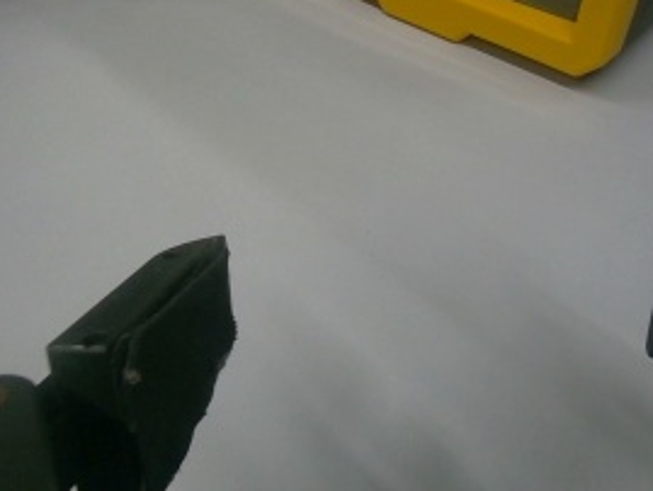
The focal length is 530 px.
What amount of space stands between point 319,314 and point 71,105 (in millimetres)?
172

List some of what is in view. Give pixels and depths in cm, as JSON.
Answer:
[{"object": "organizer", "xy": [481, 3], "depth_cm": 24.1}]

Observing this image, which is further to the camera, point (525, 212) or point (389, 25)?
point (389, 25)

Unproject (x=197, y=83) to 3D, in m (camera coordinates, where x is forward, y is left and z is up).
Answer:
(0.265, 0.062, 0.079)

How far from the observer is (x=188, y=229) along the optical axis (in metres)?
0.205

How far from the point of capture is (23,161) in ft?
0.791

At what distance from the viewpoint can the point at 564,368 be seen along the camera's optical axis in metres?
0.151

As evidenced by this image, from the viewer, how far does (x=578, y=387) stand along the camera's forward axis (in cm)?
14.6

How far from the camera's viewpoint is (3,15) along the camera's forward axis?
328 millimetres

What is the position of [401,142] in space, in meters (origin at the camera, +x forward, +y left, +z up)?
(0.222, -0.032, 0.044)

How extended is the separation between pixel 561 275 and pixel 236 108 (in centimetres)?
16.1

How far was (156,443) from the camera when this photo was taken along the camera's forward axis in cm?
7.3

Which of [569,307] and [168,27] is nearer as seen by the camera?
[569,307]

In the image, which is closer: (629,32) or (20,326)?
(20,326)

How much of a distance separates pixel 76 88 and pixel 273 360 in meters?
0.187

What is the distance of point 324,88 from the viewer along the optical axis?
0.825 ft

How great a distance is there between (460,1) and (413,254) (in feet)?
0.456

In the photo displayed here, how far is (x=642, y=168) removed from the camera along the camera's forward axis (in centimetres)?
19.6
